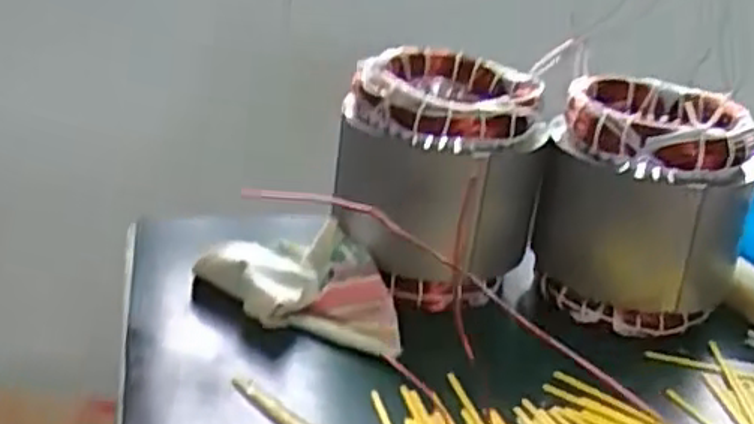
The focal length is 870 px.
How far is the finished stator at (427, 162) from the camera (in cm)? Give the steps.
Opposite edges: (439, 49), (439, 311)
Physical size ≈ 20.6 cm
Size in the image = 311 - 49 = 262 px
Depth = focal length · physical size / size in the image = 870 · 20.6 / 262 = 68.4 cm
